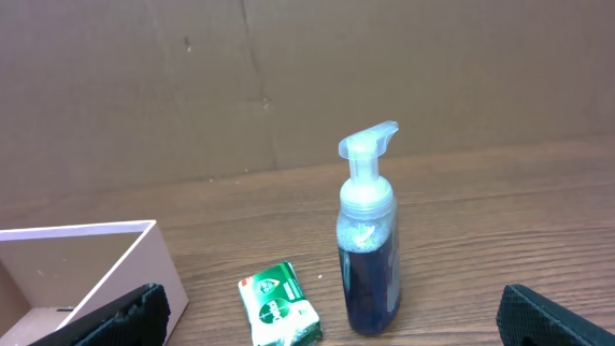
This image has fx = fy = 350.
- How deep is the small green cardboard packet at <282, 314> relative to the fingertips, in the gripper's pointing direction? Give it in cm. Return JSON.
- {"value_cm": 15.0}
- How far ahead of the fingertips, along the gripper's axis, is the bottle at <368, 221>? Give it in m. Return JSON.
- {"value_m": 0.154}
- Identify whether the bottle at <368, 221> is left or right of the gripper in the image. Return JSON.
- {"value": "right"}
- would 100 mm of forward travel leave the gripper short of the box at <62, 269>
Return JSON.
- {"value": true}
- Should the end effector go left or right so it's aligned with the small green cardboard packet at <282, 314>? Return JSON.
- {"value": "left"}
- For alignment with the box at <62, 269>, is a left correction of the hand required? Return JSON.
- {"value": true}
